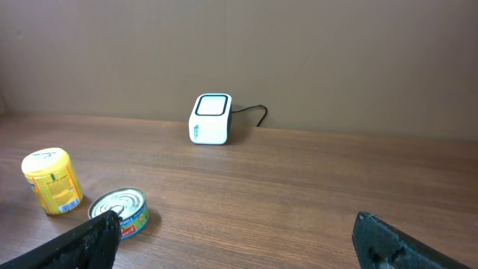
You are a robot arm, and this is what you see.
<question>To guard the yellow can at (x=47, y=165) against a sideways collision with the tin can at (x=123, y=201), on which side of the yellow can at (x=47, y=165) should a bumper go, left or right?</question>
<answer>right</answer>
<question>To tow the yellow can at (x=47, y=165) further from the centre of the photo, which side of it should the rope be tied to, right or left?</question>
<answer>left</answer>
<question>If the robot shifts sideways to the camera's left, does it go away from or toward the tin can at (x=123, y=201)?</question>
<answer>toward</answer>
